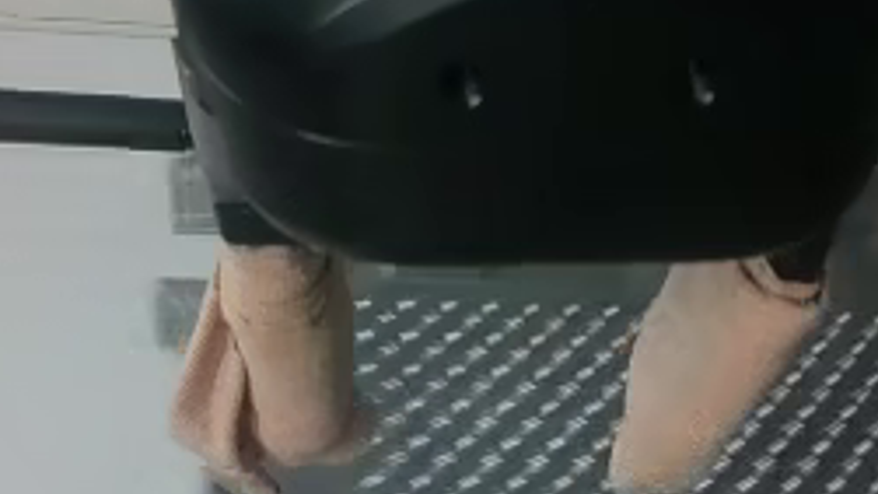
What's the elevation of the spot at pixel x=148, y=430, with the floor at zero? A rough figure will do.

0.00 m

